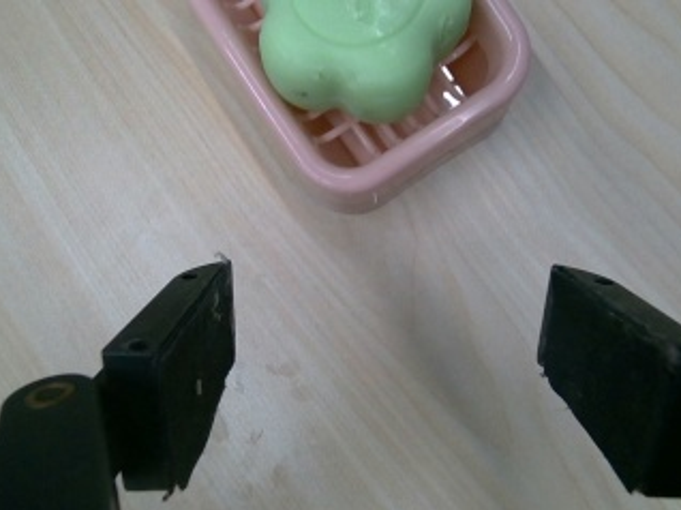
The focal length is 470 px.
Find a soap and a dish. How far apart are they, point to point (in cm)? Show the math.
Soap: pixel (360, 50), depth ≈ 12.7 cm
Dish: pixel (392, 170), depth ≈ 14.3 cm
Offset in the image plane ≈ 3.2 cm
Depth offset = 14.3 − 12.7 = 1.6 cm
Total distance = √(offset in the image plane² + depth offset²) = √(3.2² + 1.6²) = 3.6 cm
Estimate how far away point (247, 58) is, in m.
0.149
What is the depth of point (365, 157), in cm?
15.8
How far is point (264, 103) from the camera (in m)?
0.148
